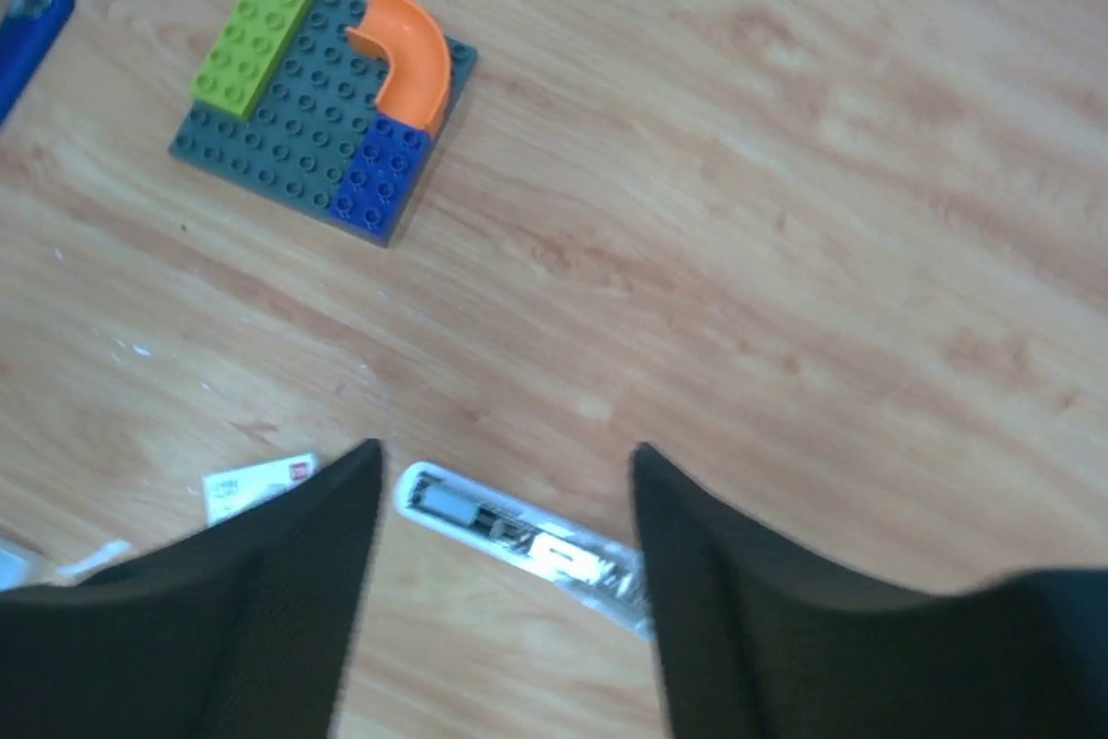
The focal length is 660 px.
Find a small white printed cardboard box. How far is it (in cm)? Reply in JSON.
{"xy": [237, 488], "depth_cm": 32.3}
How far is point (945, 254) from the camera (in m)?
0.393
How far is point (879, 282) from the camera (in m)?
0.387
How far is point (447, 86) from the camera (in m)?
0.351
